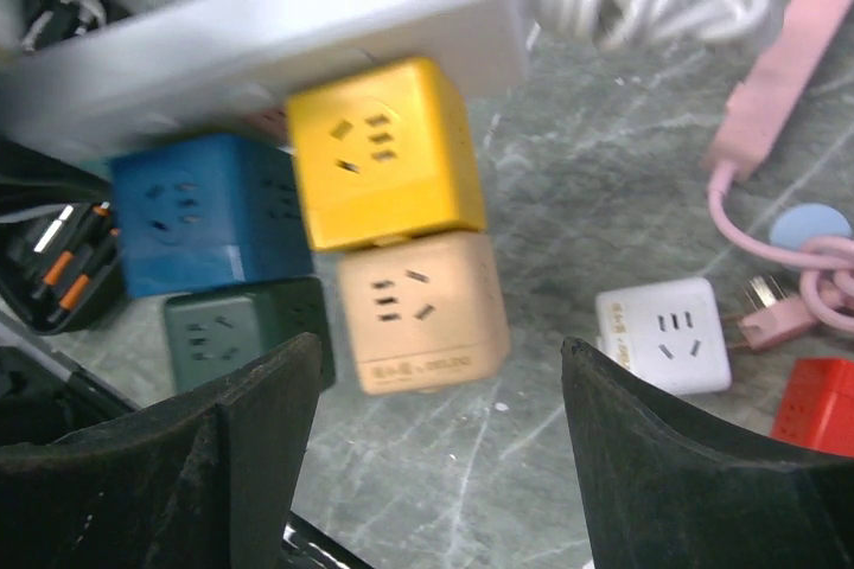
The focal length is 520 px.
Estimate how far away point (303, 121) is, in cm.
18.9
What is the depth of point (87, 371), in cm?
44.0
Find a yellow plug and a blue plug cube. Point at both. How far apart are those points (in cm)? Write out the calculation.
Yellow plug: pixel (377, 125), depth ~ 18.1 cm
Blue plug cube: pixel (206, 200), depth ~ 20.0 cm
Offset in the image plane ~ 7.4 cm
Depth offset = 20.0 - 18.1 = 1.9 cm
Total distance = sqrt(offset in the image plane**2 + depth offset**2) = sqrt(7.4**2 + 1.9**2) = 7.6 cm
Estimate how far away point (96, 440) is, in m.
0.073
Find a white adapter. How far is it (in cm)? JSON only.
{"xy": [661, 338], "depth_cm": 25.6}
